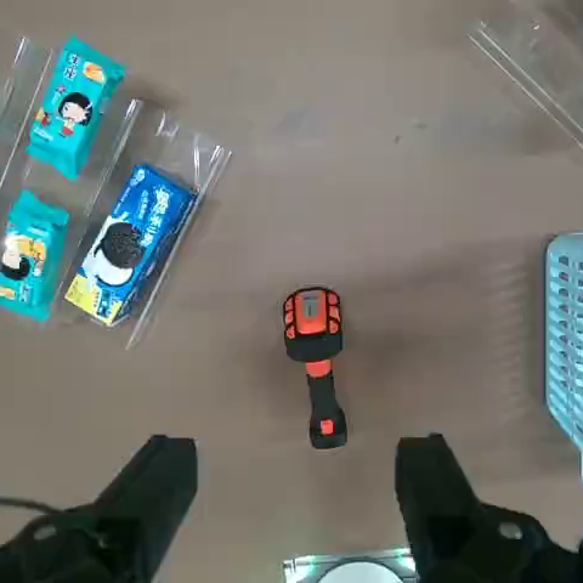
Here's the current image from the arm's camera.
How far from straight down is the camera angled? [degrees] 13 degrees
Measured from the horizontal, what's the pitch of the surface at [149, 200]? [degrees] 2 degrees
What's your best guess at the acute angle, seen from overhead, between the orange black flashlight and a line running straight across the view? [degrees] 86 degrees
